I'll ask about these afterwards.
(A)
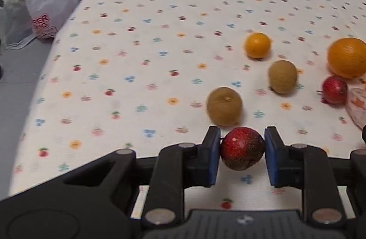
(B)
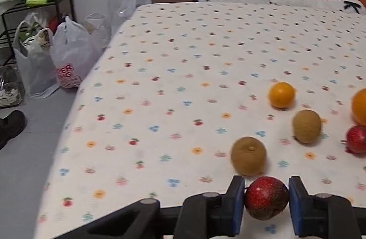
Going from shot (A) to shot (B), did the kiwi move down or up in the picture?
Down

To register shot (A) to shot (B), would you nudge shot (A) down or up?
Down

